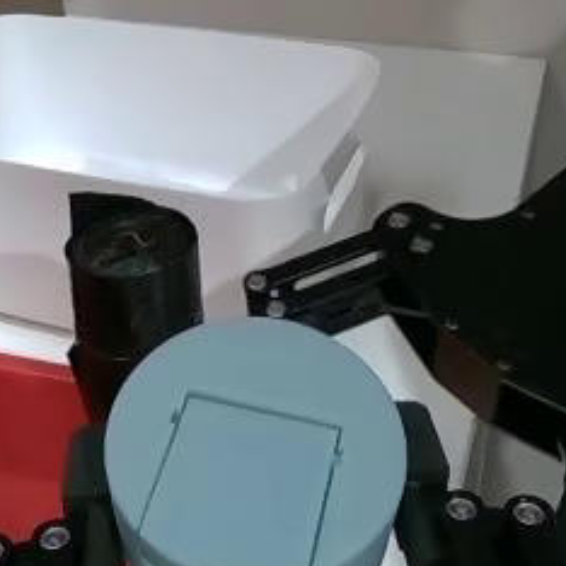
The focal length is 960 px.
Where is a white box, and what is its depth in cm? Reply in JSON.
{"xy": [139, 141], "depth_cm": 69.9}
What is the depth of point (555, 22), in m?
0.837
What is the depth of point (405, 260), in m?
0.244
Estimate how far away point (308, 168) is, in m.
0.656
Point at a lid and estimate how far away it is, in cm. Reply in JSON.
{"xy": [255, 492], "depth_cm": 15.6}
